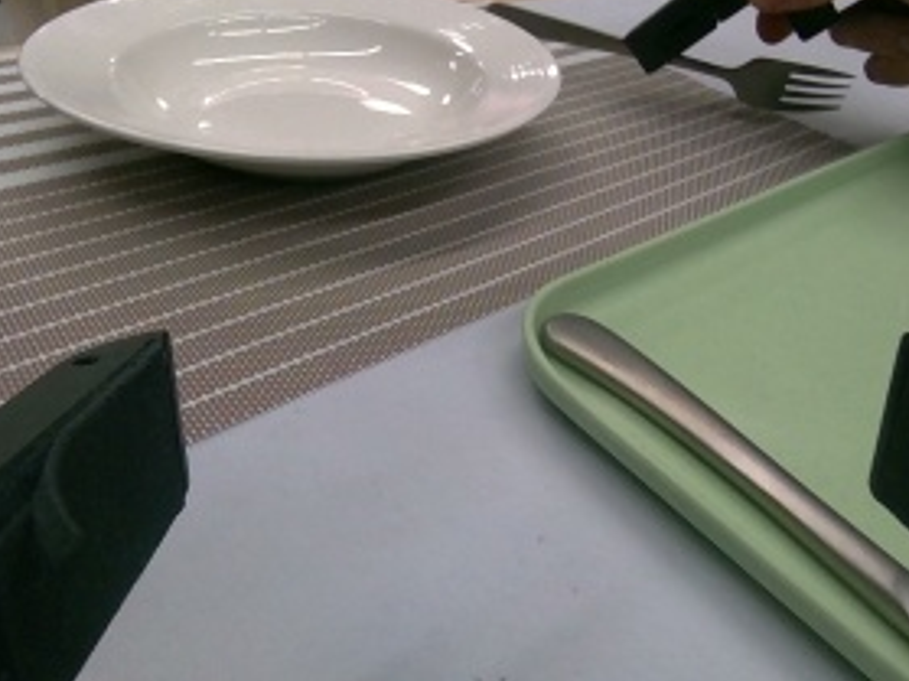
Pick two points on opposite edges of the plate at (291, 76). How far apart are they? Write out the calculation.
Actual size ~ 19.9 cm
Edges: (24, 76), (558, 76)
Apparent size = 558 - 24 = 534 px
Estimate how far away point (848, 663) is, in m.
0.144
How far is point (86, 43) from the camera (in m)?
0.288
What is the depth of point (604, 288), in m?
0.227
